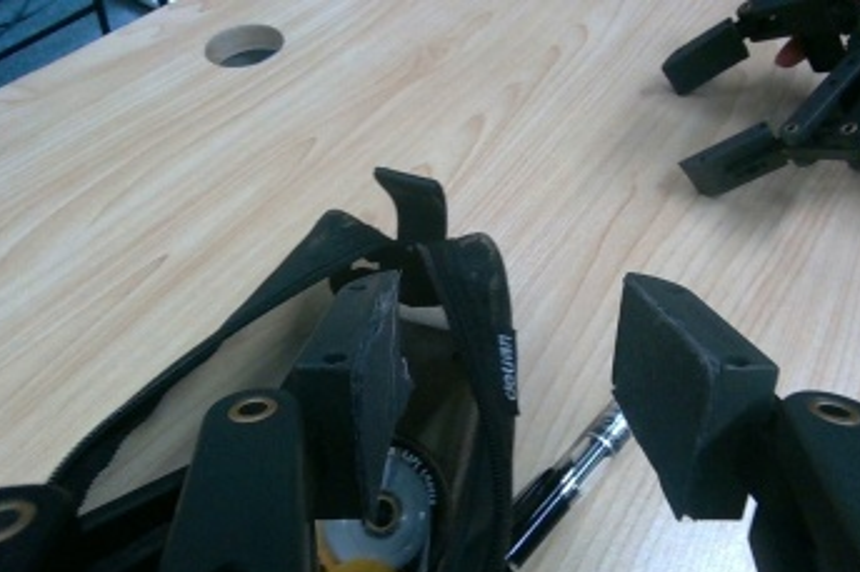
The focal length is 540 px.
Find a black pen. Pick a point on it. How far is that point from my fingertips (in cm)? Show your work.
Where the fingertips would meet: at (506, 336), depth ≈ 11.4 cm
Black pen: at (558, 488), depth ≈ 17.8 cm
Ahead = object depth - fingertip depth = 17.8 - 11.4 = 6.4 cm
Right of the fingertips ≈ 2.3 cm
Down from the fingertips ≈ 5.4 cm
Total distance = sqrt(ahead^2 + right^2 + down^2) = sqrt(6.4^2 + 2.3^2 + 5.4^2) = 8.7 cm
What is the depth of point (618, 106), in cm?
30.6
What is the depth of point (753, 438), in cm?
7.6
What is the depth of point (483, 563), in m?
0.111
